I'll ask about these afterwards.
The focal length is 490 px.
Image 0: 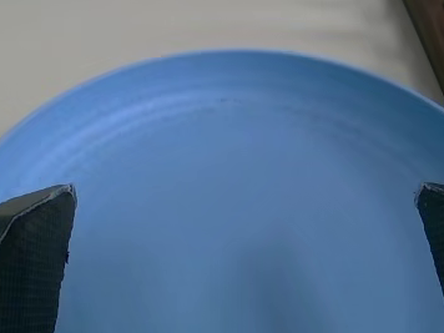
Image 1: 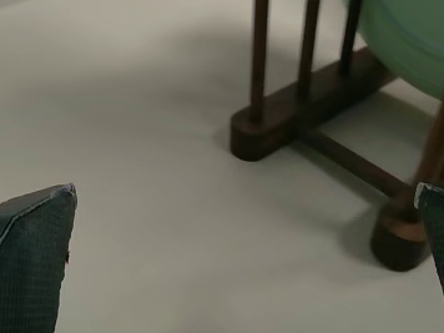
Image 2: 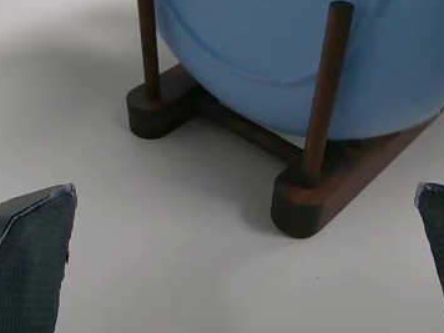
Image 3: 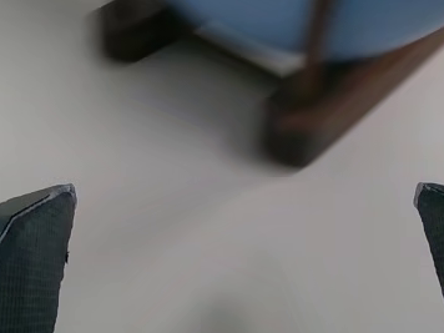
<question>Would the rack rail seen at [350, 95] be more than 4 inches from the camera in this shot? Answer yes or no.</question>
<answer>yes</answer>
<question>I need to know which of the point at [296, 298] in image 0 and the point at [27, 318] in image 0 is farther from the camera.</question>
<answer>the point at [296, 298] in image 0</answer>
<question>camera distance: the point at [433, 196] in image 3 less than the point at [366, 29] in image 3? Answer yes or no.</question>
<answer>yes</answer>
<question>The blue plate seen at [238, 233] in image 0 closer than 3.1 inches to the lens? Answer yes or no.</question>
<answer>no</answer>
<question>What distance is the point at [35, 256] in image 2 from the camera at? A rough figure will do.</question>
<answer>3 inches</answer>
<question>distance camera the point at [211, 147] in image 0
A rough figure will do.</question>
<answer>8 inches</answer>
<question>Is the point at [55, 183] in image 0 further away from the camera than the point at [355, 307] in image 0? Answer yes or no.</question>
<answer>yes</answer>
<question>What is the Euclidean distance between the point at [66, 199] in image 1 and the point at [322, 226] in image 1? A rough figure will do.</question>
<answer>6 inches</answer>
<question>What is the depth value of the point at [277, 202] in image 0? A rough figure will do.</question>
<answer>7 inches</answer>
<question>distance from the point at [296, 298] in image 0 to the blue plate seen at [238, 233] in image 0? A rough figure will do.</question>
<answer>1 inch</answer>
